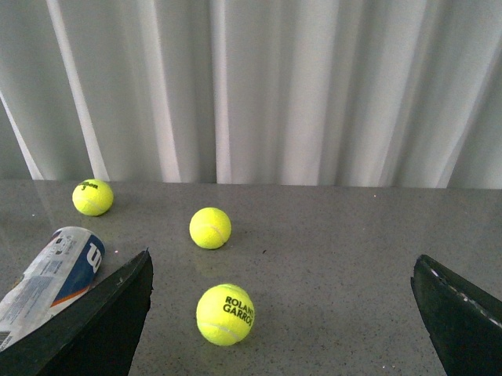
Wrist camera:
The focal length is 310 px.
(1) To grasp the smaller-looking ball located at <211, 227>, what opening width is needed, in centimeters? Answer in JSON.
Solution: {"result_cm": 6.8}
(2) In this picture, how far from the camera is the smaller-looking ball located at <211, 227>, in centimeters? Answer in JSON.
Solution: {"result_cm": 49.0}
